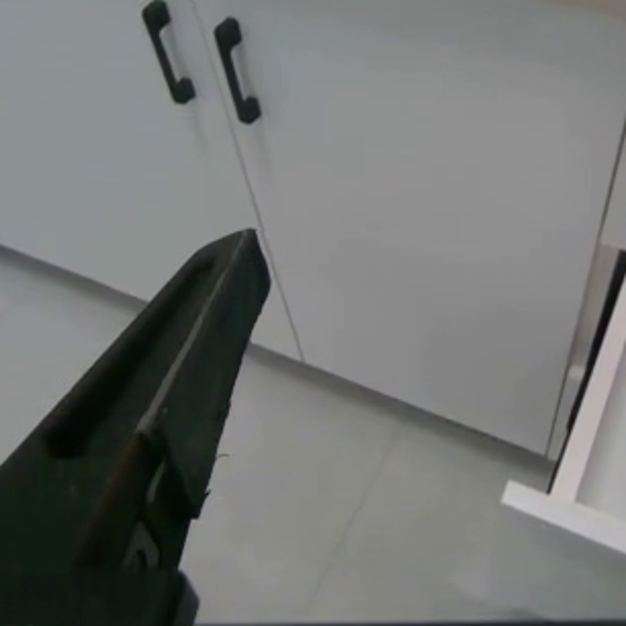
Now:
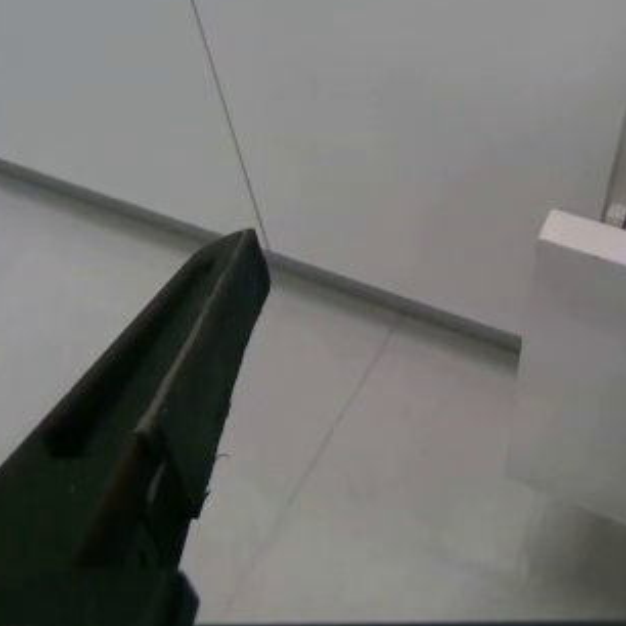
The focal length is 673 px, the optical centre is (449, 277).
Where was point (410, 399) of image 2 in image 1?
[416, 481]
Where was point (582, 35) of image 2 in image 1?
[544, 274]
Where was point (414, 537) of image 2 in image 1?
[421, 596]
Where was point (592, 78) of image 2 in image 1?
[552, 298]
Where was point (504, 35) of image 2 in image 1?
[490, 266]
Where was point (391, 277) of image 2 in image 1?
[403, 390]
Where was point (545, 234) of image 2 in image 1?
[506, 506]
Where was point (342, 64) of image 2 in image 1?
[370, 263]
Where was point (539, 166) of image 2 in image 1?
[516, 340]
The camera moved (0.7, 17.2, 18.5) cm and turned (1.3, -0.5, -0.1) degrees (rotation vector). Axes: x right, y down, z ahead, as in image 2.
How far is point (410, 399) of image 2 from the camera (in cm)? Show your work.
Same point in image 1: (416, 481)
Lens distortion: small
Without the rotation = (416, 481) rotated by (-1.3, 0.5, 0.1) degrees = (421, 498)
Parallax in y = 498 - 399 = 99 px
Pixels from centre = 498 - 277 = 221 px
Depth = (focal length * move down - pixels from centre * move ahead) / parallax = (673 * 17.2 - 221 * 18.5) / 99 = (11575.6 - 4088.5) / 99 = 7487.1 / 99 = 75.6 cm
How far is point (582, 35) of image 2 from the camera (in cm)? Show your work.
Same point in image 1: (544, 274)
Lens distortion: small
Without the rotation = (544, 274) rotated by (-1.3, 0.5, 0.1) degrees = (550, 289)
Parallax in y = 289 - 35 = 254 px
Pixels from centre = 289 - 277 = 12 px
Depth = (focal length * move down - pixels from centre * move ahead) / parallax = (673 * 17.2 - 12 * 18.5) / 254 = (11575.6 - 222) / 254 = 11353.6 / 254 = 44.7 cm
